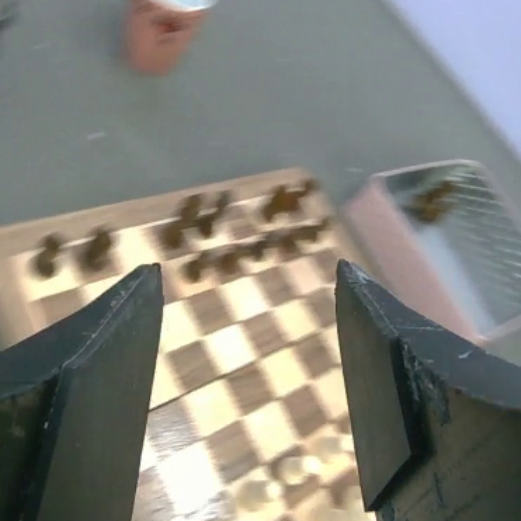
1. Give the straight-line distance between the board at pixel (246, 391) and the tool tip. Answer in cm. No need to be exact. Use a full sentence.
The gap from the gripper tips to the board at pixel (246, 391) is around 23cm.
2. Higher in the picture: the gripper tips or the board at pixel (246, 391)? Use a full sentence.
The gripper tips are higher in the picture.
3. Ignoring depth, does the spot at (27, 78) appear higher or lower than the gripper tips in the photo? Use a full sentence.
In the photo, the spot at (27, 78) appears higher than the gripper tips.
